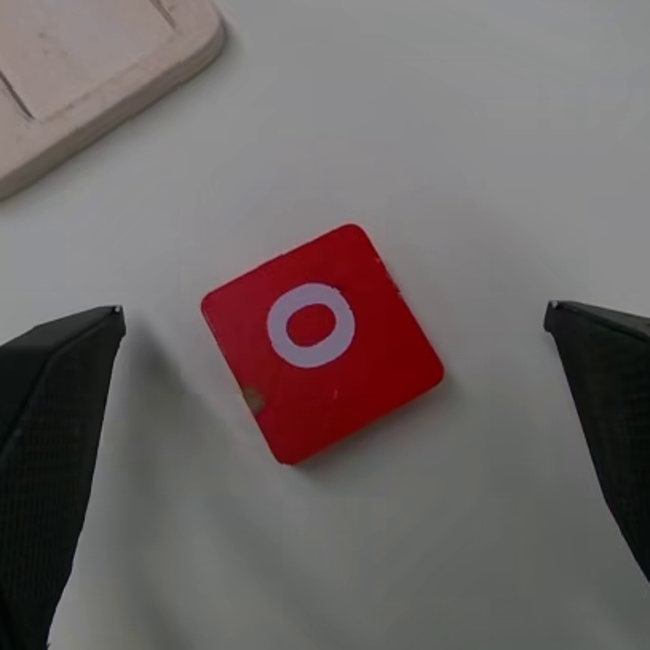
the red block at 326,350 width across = 2.9 cm
